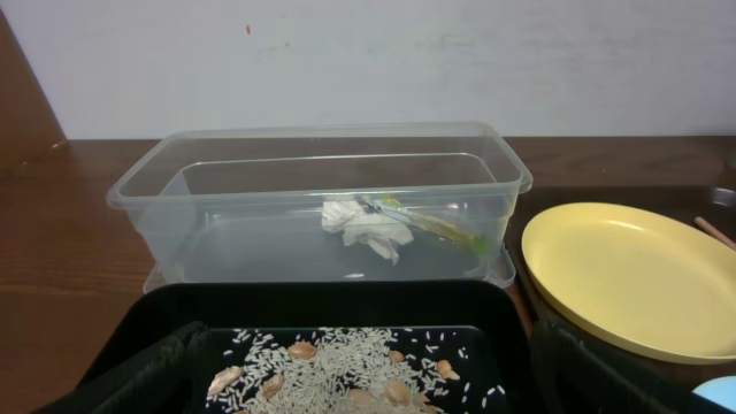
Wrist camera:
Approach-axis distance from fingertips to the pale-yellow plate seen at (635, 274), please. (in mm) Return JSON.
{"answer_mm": 198}
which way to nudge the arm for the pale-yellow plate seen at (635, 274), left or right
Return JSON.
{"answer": "right"}
